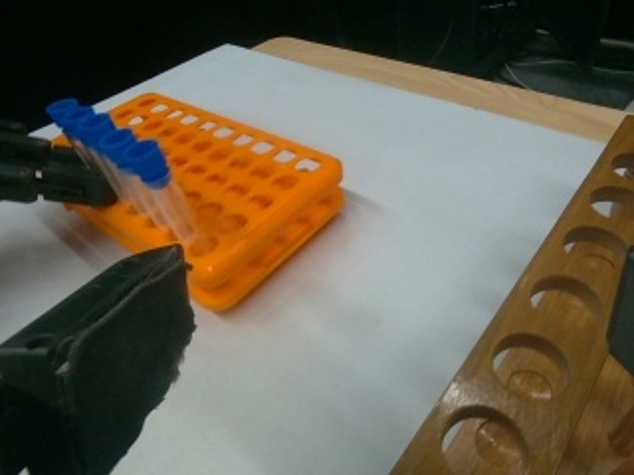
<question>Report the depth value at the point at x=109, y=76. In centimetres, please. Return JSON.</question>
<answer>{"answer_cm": 107.8}</answer>
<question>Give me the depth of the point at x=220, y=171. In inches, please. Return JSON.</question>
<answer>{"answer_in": 11.9}</answer>
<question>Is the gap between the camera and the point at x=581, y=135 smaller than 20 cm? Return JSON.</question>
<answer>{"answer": false}</answer>
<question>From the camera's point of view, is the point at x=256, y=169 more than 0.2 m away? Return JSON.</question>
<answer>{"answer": true}</answer>
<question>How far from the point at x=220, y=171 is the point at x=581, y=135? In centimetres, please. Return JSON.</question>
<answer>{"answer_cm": 32.1}</answer>
